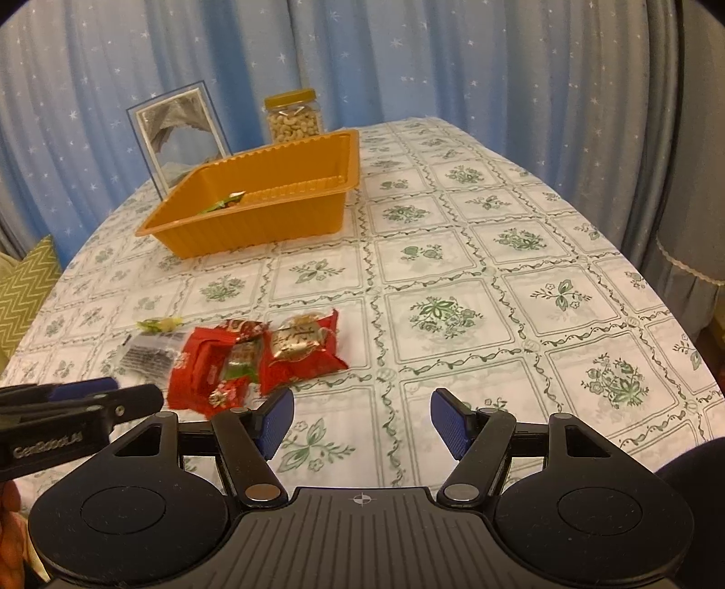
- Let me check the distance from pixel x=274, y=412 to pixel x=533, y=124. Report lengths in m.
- Approximately 1.009 m.
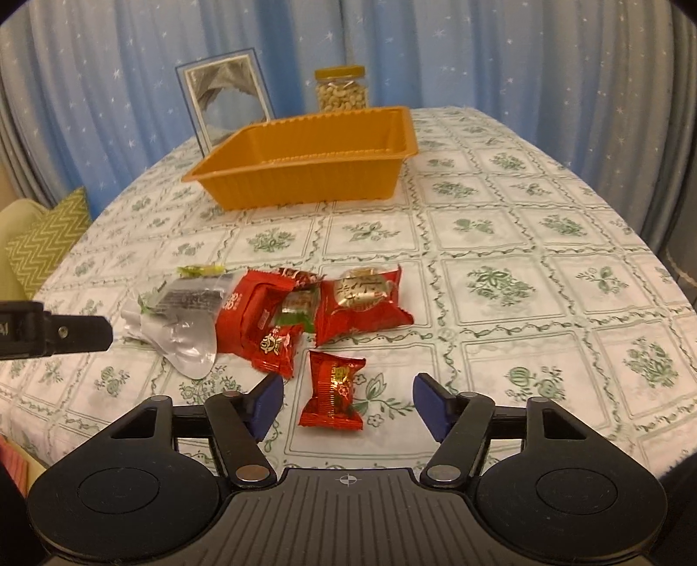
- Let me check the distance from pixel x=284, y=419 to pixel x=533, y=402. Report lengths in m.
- Approximately 0.136 m.
